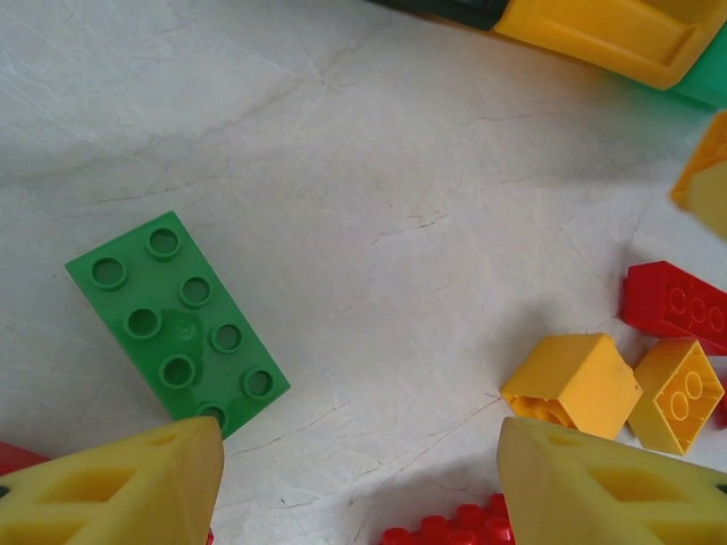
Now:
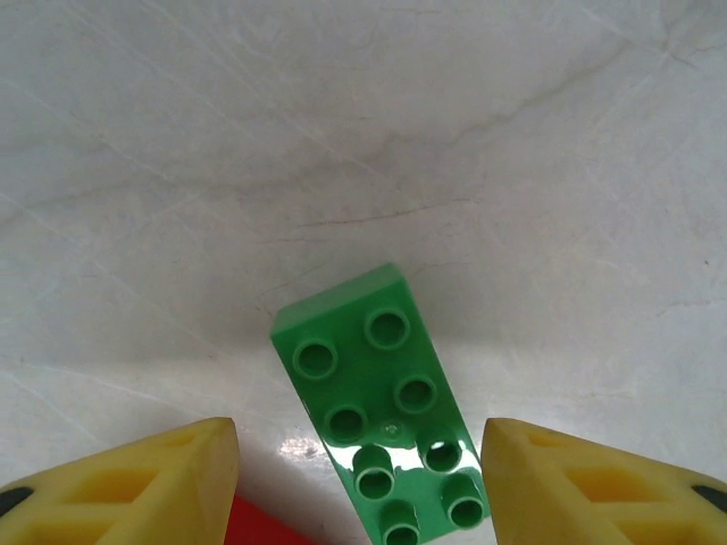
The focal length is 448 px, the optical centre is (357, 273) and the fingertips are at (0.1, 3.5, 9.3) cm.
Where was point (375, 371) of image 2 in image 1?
[163, 285]
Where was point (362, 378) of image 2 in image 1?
[152, 289]
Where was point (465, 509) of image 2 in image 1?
[259, 381]
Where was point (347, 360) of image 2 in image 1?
[136, 272]
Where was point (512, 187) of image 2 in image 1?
[250, 166]
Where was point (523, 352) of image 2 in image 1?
[288, 282]
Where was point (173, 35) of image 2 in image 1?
out of view
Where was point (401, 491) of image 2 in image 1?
[202, 377]
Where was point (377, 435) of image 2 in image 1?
[173, 333]
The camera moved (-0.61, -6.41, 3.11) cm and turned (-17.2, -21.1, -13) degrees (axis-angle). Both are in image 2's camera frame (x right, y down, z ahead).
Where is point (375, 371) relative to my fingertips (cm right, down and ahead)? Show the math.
In image 1: (163, 285)
Lens distortion: small
With the camera's turn undone = (163, 285) rotated by (17.2, 21.1, 13) degrees = (351, 127)
Parallax in y = 127 - 371 = -244 px
Pixels from centre = 127 - 273 = -146 px
Depth = (focal length * move down - pixels from centre * move ahead) / parallax = (448 * (-6.41) - (-146) * 3.11) / (-244) = (-2871.68 - (-454.06)) / (-244) = -2417.62 / (-244) = 9.9 cm
Right of the camera = (x - centre x) * depth / focal length = (375 - 357) * 9.9 / 448 = 0.4 cm
Down from the camera = (y - centre y) * depth / focal length = (371 - 273) * 9.9 / 448 = 2.2 cm
From the fingertips = (right, down, depth) - fingertips = (0.4, 2.2, 9.9) - (0.1, 3.5, 9.3) = (0.3, -1.3, 0.6) cm
If I closed now, would that point be between the fingertips? maybe
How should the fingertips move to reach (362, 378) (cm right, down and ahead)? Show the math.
In image 1: (152, 289)
Lens distortion: small
With the camera's turn undone = (152, 289) rotated by (17.2, 21.1, 13) degrees = (341, 129)
Parallax in y = 129 - 378 = -249 px
Pixels from centre = 129 - 273 = -144 px
Depth = (focal length * move down - pixels from centre * move ahead) / parallax = (448 * (-6.41) - (-144) * 3.11) / (-249) = (-2871.68 - (-447.84)) / (-249) = -2423.84 / (-249) = 9.7 cm
Right of the camera = (x - centre x) * depth / focal length = (362 - 357) * 9.7 / 448 = 0.1 cm
Down from the camera = (y - centre y) * depth / focal length = (378 - 273) * 9.7 / 448 = 2.3 cm
From the fingertips = (right, down, depth) - fingertips = (0.1, 2.3, 9.7) - (0.1, 3.5, 9.3) = (0.0, -1.2, 0.4) cm
If I closed now, would that point be between the fingertips? maybe
